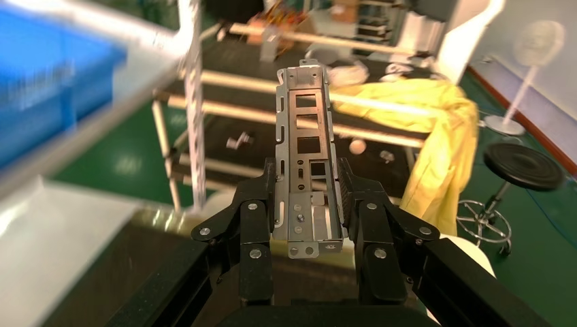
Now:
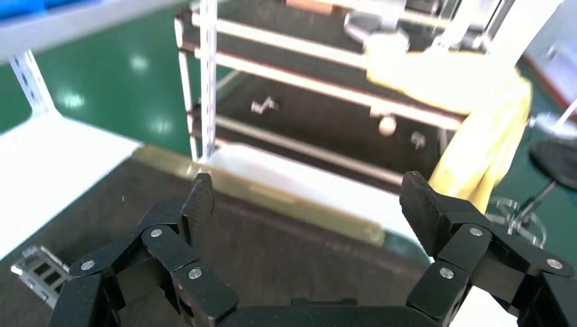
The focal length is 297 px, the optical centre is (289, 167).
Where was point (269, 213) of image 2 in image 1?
[271, 257]
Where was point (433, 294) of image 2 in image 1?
on the gripper
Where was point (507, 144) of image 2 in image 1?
[465, 154]
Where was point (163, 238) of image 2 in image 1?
on the gripper
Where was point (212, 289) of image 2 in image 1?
on the gripper
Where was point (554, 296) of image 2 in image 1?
on the gripper
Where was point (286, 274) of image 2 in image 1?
hidden
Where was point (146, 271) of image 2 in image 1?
on the gripper
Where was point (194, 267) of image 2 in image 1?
on the gripper
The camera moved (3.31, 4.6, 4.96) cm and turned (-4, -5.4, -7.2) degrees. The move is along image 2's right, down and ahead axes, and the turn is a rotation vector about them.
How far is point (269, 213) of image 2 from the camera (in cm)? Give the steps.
Same point in image 1: (271, 257)
Lens distortion: small
Corrected for the turn = (271, 257) rotated by (4, 5.4, 7.2) degrees = (289, 233)
Parallax in x = 289 − 269 = 20 px
Pixels from centre = 289 − 289 = 0 px
Depth = (focal length × move right − pixels from centre × move ahead) / parallax = (297 × 3.31 − 0 × 4.96) / 20 = (983.07 − 0) / 20 = 983.07 / 20 = 49.2 cm
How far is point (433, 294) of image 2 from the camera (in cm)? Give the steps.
Same point in image 1: it moves with the camera, so can't triangulate
Estimated depth ≈ 7.7 cm
